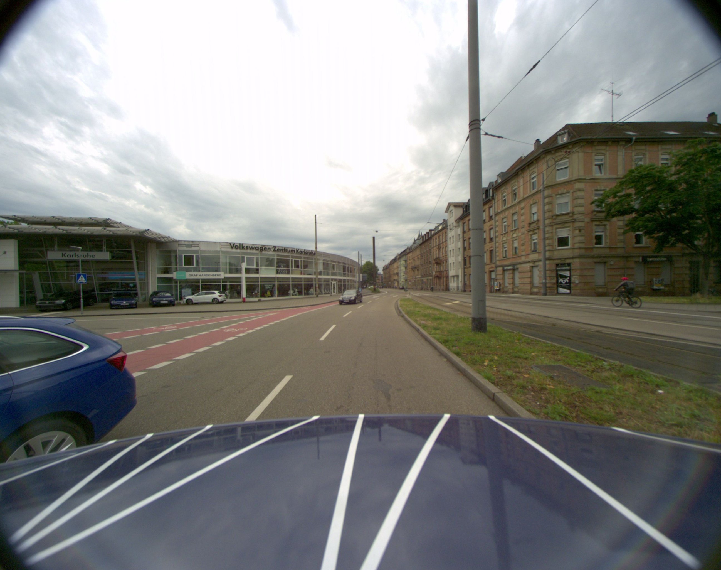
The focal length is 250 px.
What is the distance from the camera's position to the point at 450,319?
411 inches

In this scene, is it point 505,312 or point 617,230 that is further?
point 617,230

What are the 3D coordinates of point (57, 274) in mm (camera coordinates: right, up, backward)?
(-31954, 1394, -26547)

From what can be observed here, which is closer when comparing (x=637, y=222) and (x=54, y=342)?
(x=54, y=342)

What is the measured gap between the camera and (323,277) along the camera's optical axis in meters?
41.1

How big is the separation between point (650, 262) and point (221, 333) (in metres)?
37.8

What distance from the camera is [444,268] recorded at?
201ft

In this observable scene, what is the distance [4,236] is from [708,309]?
52579 millimetres

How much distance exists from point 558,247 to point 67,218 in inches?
2152

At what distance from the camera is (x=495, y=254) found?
122 feet

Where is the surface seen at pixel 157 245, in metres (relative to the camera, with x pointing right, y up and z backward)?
(-22.98, 4.80, -28.45)

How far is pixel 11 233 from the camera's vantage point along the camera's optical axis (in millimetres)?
22326

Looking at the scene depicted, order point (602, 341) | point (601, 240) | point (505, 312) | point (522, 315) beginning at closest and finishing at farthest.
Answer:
1. point (602, 341)
2. point (522, 315)
3. point (505, 312)
4. point (601, 240)

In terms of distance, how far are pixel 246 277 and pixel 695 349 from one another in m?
34.9

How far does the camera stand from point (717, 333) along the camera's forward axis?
314 inches

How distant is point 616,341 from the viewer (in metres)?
7.06

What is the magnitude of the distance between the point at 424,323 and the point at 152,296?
89.1 ft

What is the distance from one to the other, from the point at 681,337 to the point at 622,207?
1971 cm

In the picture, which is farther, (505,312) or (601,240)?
(601,240)

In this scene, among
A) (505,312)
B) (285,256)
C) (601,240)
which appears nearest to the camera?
(505,312)

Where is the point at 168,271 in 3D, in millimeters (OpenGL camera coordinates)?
(-23162, 1972, -30395)

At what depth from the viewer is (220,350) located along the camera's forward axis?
7.38 m

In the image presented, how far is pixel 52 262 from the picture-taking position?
85.8 ft
